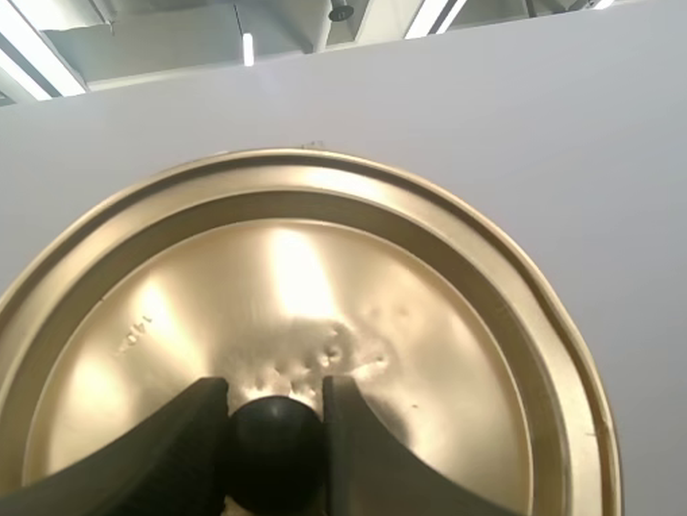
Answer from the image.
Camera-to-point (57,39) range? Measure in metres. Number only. 2.775
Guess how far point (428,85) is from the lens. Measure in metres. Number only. 0.381
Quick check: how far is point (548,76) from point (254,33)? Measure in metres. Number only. 2.862
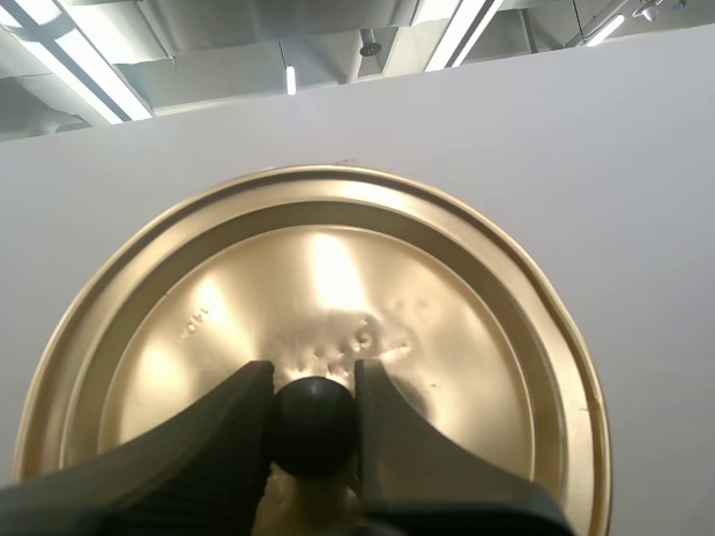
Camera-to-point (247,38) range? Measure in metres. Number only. 2.624
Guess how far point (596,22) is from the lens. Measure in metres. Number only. 3.055
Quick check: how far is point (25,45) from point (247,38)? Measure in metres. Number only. 1.105
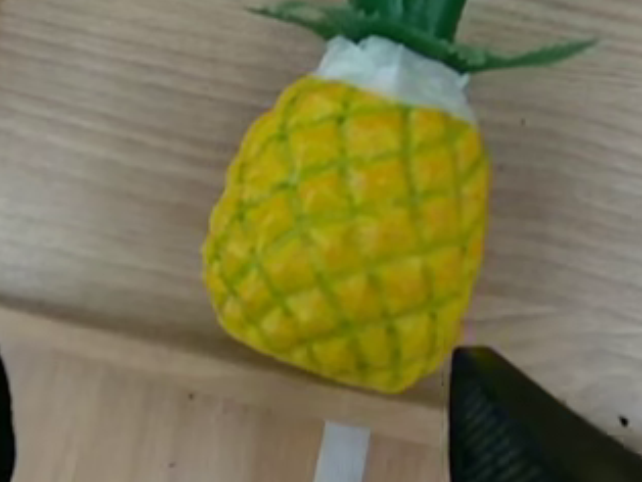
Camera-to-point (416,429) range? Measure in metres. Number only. 0.194
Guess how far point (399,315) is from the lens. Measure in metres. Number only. 0.152
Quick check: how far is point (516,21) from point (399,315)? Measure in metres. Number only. 0.099
